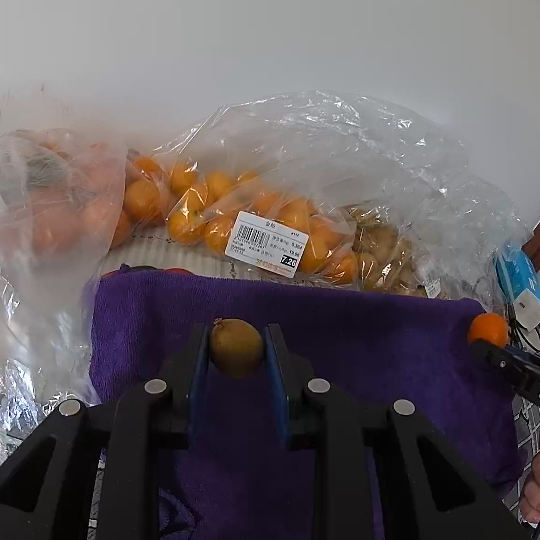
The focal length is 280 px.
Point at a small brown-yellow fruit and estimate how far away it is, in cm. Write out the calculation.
Pixel: (236, 346)
Endpoints: (236, 318), (236, 378)
Size in the image = 378 - 318 = 60 px
Actual size: about 2.5 cm
Distance from the camera = focal length * actual size / size in the image = 280 * 2.5 / 60 = 11.7 cm
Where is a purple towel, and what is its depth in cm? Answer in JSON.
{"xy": [355, 342], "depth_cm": 19.5}
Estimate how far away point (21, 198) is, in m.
0.138
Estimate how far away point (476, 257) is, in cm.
28.6
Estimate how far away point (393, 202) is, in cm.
25.0
